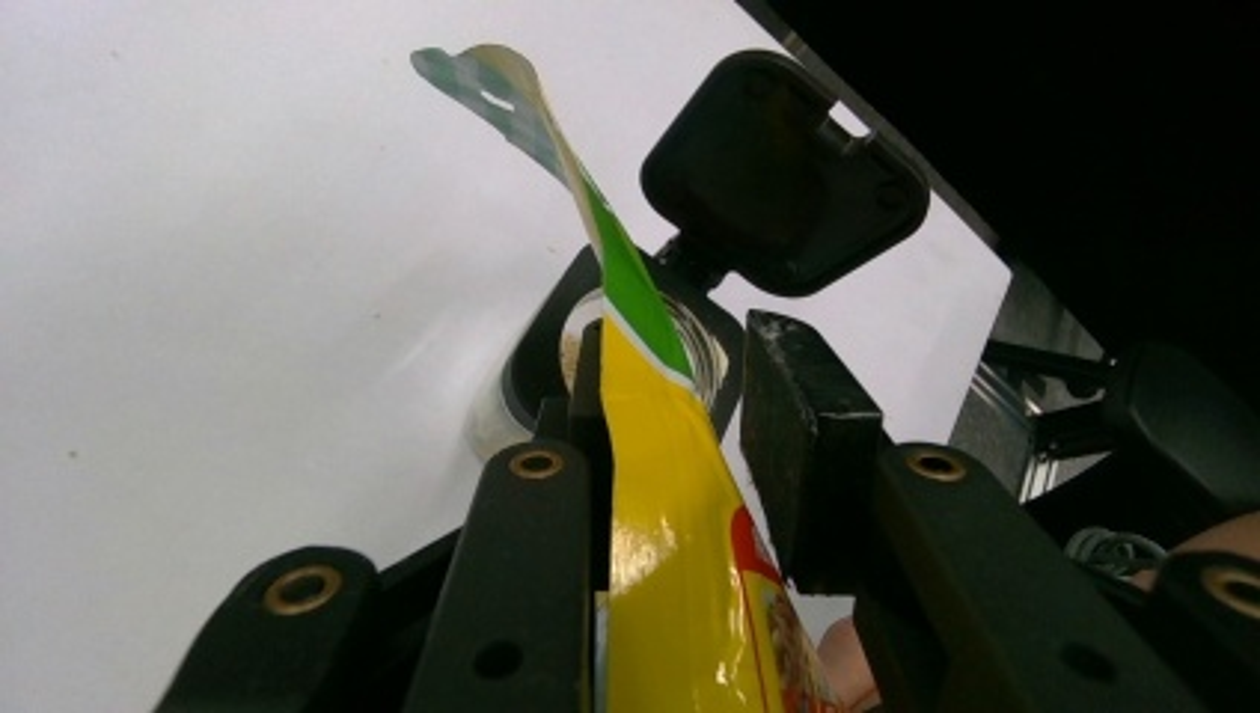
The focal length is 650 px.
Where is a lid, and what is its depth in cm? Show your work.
Pixel: (780, 170)
Opposite edges: (686, 102), (865, 260)
Span in pixels = sqrt((865 - 686)**2 + (260 - 102)**2) = 239 px
Physical span ~ 7.2 cm
Distance from the camera = focal length * physical span / span in pixels = 650 * 7.2 / 239 = 19.6 cm
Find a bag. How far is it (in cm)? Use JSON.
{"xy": [670, 491], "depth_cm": 8.2}
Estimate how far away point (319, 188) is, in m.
0.270
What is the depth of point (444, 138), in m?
0.301
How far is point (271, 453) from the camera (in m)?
0.233
